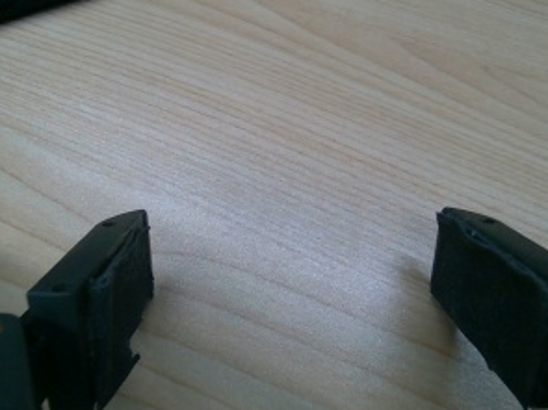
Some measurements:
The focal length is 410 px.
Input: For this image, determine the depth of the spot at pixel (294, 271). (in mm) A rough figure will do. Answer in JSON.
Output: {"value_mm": 108}
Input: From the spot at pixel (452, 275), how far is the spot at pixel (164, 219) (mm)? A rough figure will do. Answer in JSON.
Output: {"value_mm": 75}
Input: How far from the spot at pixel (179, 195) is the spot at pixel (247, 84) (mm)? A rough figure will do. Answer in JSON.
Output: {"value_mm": 49}
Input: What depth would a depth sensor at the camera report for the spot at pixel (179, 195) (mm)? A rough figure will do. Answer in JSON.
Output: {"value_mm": 118}
